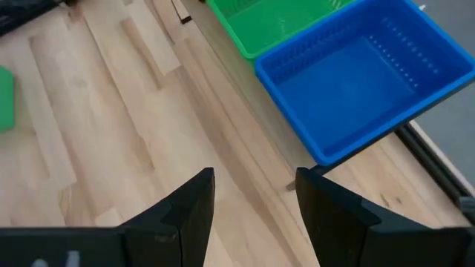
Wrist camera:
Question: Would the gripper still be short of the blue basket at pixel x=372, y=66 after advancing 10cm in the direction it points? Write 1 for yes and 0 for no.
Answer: 1

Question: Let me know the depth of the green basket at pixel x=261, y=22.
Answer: In this image, the depth of the green basket at pixel x=261, y=22 is roughly 31.1cm.

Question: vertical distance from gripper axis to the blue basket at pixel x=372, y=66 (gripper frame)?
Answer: In the eye-in-hand camera, the up/down gap between the gripper's aim and the blue basket at pixel x=372, y=66 is 3.4cm up.

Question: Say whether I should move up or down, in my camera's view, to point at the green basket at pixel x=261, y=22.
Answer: To aim directly at the green basket at pixel x=261, y=22, the end effector must shift, in its own camera frame, up.

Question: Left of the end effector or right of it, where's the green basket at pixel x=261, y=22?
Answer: Horizontally, the green basket at pixel x=261, y=22 is offset from the gripper to the right.

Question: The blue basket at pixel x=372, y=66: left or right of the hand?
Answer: Relative to my fingers, the blue basket at pixel x=372, y=66 is on my right.

